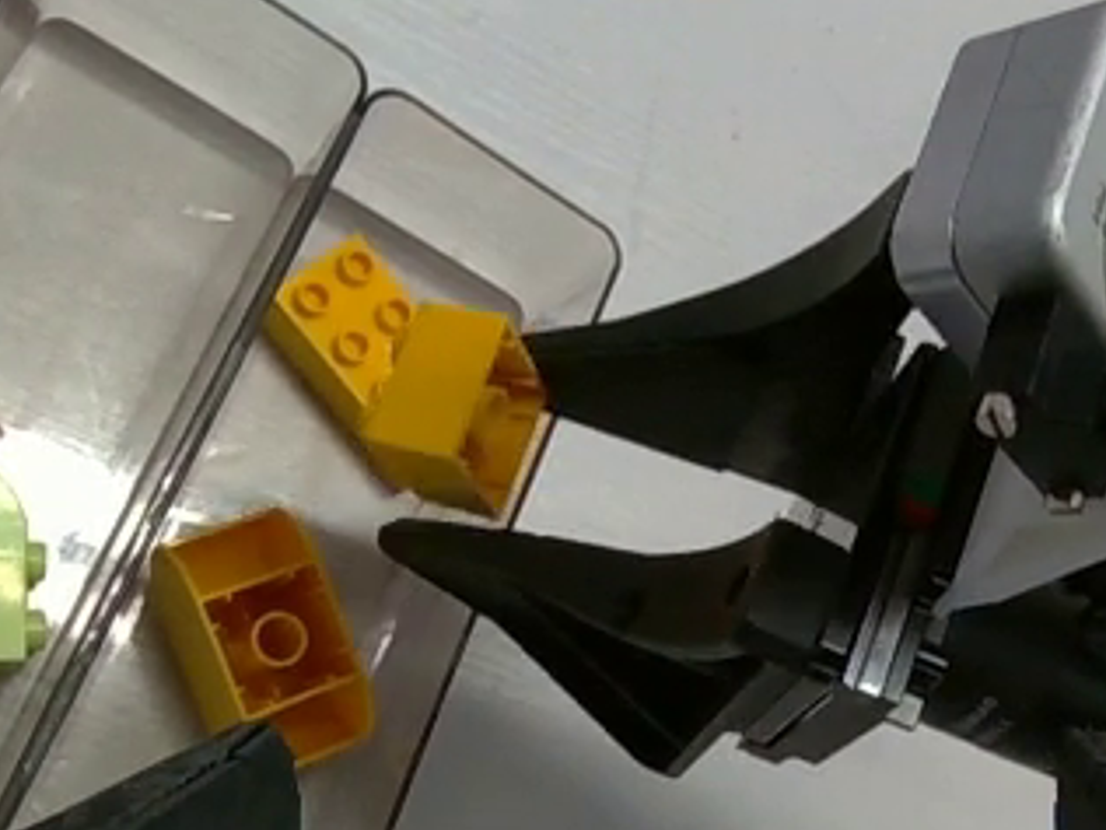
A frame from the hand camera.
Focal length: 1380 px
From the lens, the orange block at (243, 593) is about thirty-three centimetres away.
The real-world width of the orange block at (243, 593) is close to four centimetres.
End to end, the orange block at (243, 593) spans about six centimetres.
